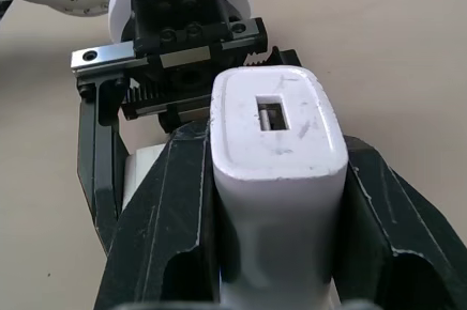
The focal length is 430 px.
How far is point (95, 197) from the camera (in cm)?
12.8
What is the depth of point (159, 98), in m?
0.17
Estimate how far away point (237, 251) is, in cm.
7.3
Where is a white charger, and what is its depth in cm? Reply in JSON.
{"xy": [277, 149], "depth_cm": 6.9}
